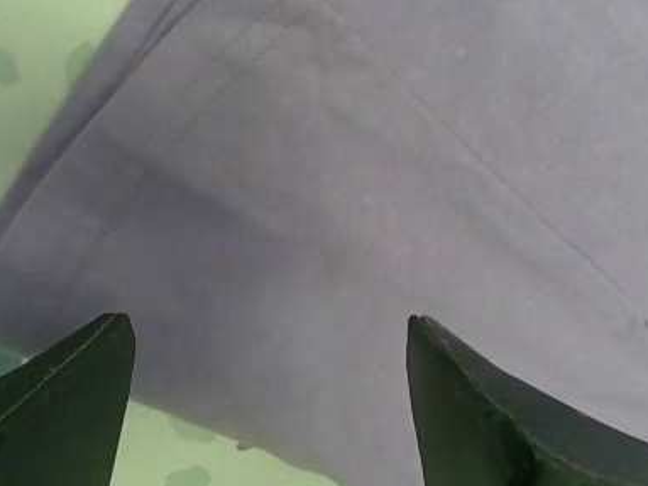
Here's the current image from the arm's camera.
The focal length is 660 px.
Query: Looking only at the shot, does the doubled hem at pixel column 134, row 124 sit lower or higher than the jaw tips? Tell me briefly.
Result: In the shot, the doubled hem at pixel column 134, row 124 appears higher than the jaw tips.
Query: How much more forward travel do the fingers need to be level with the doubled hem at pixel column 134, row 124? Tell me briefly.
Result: The doubled hem at pixel column 134, row 124: 5.0 centimeters.
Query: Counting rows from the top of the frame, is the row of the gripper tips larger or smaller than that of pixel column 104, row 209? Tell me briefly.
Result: The row number is larger for the gripper tips.
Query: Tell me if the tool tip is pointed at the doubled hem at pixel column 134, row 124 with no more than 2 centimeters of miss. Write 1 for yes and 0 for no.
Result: 0
